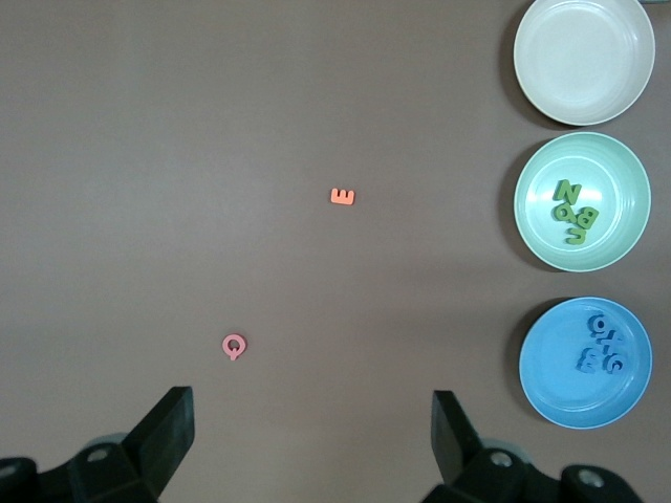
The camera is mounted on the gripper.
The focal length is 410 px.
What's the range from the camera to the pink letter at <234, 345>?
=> 59.9 cm.
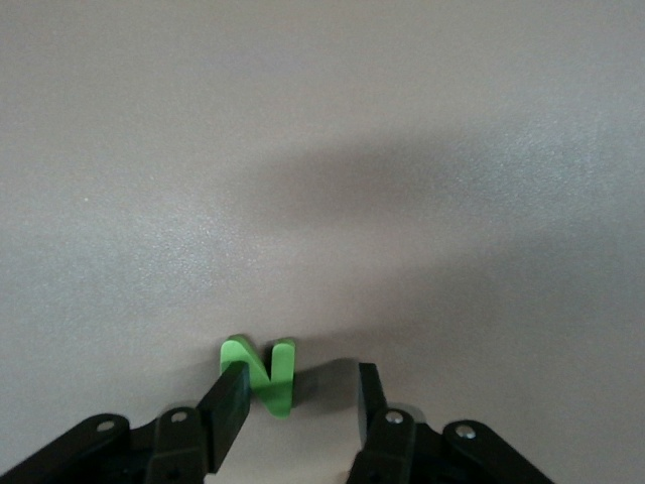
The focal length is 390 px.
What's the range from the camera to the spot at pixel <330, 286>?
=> 16.1 cm.
